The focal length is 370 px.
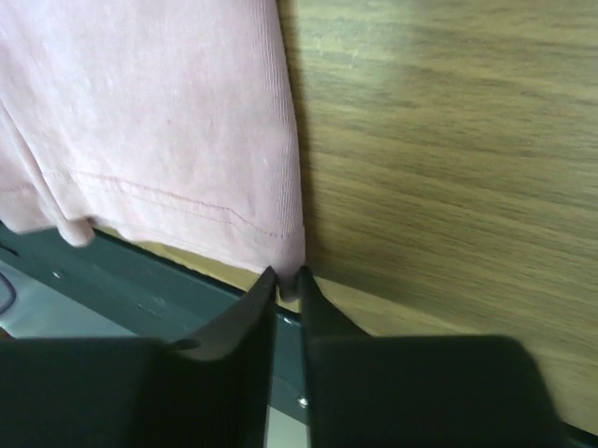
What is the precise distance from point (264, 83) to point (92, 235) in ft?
0.51

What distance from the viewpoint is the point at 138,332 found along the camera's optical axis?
1.058 feet

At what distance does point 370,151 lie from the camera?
0.340 feet

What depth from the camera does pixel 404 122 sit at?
94 mm

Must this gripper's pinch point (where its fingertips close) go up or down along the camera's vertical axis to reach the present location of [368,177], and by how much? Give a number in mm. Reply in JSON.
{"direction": "up", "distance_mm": 34}

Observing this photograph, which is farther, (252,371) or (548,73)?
(252,371)

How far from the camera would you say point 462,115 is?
86mm

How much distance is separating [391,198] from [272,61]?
0.169 feet

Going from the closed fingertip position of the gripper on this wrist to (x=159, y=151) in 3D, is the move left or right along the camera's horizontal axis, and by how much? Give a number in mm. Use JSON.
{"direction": "left", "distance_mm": 49}

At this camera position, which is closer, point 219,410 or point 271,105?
point 219,410

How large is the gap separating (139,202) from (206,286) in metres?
0.06

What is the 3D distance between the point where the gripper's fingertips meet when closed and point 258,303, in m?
0.04

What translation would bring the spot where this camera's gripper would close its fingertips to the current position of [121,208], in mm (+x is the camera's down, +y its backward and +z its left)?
(-28, -25, 80)

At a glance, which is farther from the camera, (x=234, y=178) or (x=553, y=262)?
(x=234, y=178)

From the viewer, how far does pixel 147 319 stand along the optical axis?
0.29 m

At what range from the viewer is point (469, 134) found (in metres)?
0.09

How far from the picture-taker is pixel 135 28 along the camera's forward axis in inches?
4.41

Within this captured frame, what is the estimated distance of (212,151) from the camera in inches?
5.05

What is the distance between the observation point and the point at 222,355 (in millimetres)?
64

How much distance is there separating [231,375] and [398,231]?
70mm

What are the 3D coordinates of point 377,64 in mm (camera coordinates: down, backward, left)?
(-39, -88, -18)

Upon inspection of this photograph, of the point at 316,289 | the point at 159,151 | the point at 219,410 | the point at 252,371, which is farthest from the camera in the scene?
the point at 159,151

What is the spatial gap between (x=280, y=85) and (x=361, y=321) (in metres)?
0.10

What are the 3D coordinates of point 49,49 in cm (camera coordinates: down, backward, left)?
(-6.6, -13.6, 9.4)

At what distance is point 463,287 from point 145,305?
0.23 m

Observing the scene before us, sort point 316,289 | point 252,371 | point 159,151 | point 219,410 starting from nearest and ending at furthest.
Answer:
1. point 219,410
2. point 252,371
3. point 316,289
4. point 159,151

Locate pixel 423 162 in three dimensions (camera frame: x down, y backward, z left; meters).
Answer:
(-0.017, -0.098, -0.033)
